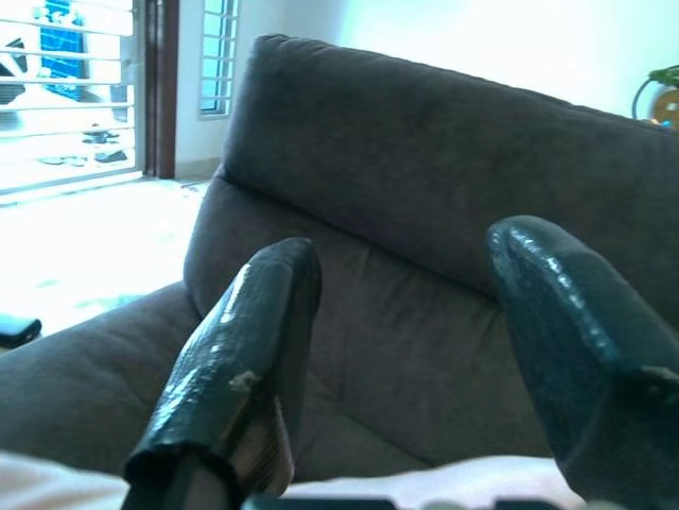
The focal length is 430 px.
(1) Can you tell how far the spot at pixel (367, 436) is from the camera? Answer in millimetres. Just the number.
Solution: 491
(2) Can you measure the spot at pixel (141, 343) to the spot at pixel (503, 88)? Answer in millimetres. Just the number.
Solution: 508
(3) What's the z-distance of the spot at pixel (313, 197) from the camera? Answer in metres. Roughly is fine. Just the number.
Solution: 0.51
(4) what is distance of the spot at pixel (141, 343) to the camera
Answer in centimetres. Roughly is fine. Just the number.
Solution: 53
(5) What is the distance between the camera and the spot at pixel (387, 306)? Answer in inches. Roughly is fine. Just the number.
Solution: 19
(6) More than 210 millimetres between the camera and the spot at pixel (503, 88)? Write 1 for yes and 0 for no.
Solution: 1
